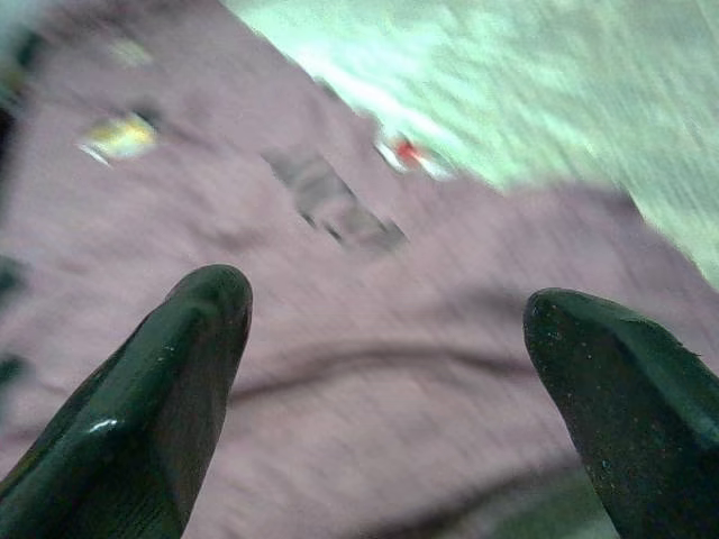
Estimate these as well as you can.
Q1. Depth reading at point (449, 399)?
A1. 21.8 cm

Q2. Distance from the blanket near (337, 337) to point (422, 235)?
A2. 9.5 cm

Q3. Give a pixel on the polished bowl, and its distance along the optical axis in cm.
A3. I can't see the polished bowl here.

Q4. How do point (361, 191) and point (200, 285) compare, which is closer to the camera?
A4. Point (200, 285)

